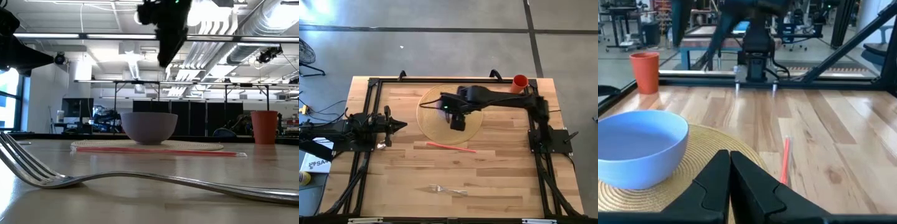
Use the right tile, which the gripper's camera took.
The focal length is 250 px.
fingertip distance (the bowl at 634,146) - 12.5 inches
